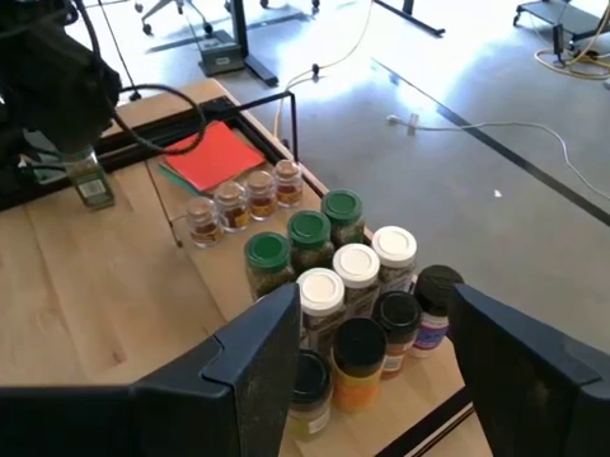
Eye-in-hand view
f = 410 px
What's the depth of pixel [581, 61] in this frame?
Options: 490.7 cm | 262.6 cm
262.6 cm
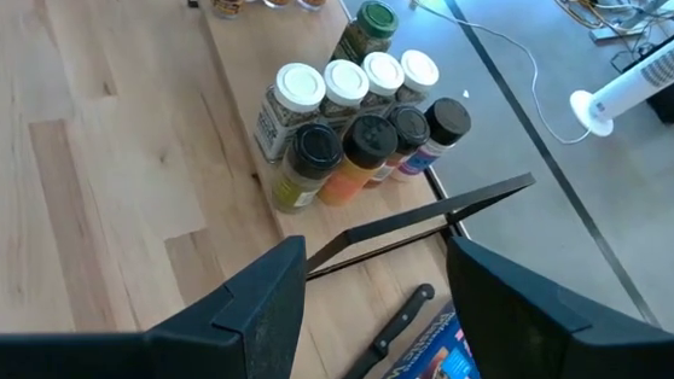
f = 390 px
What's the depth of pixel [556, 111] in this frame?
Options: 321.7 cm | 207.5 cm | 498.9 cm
207.5 cm
